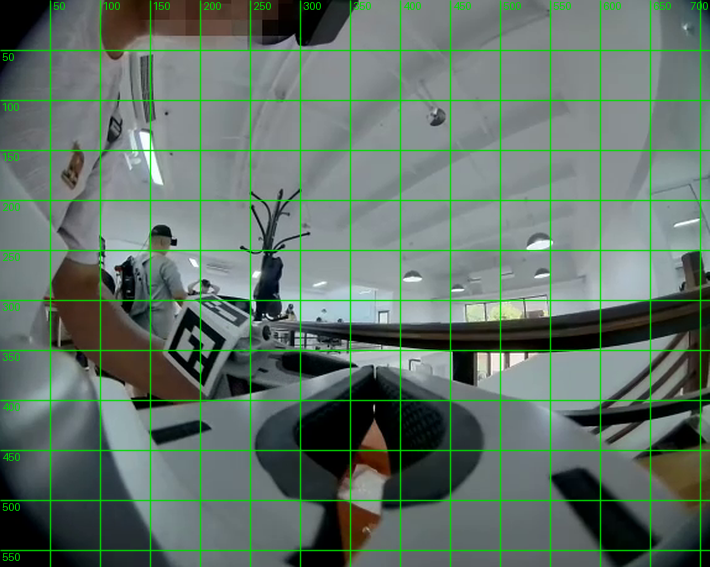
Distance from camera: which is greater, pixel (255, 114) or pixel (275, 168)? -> pixel (275, 168)
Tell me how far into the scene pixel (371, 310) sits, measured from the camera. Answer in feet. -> 24.6 feet
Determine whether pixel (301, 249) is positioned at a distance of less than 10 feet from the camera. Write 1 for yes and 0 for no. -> 0
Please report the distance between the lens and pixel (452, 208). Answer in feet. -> 14.0 feet
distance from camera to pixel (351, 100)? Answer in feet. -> 6.8 feet
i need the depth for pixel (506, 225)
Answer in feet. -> 14.3 feet
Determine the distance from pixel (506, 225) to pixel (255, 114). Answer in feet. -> 21.4 feet
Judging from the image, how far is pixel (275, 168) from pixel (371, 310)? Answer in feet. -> 19.3 feet
